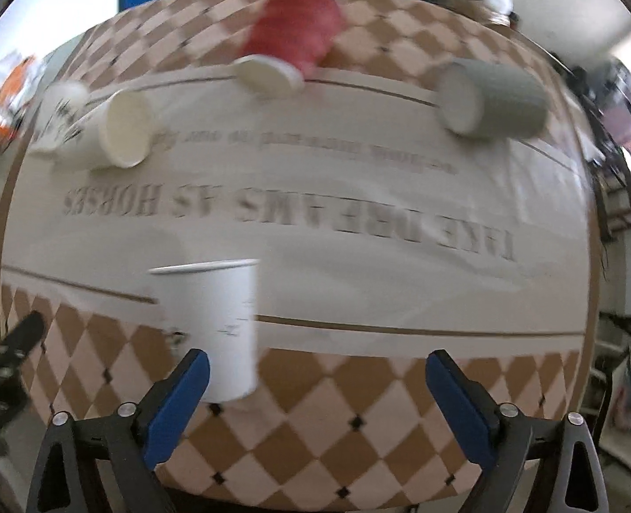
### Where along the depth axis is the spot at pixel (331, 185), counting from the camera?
The estimated depth of the spot at pixel (331, 185) from the camera is 21.9 centimeters.

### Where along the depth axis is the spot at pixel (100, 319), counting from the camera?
The estimated depth of the spot at pixel (100, 319) from the camera is 19.5 centimeters.

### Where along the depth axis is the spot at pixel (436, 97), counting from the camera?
The estimated depth of the spot at pixel (436, 97) from the camera is 22.7 centimeters.

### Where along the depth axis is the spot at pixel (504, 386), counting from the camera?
The estimated depth of the spot at pixel (504, 386) from the camera is 20.8 centimeters.

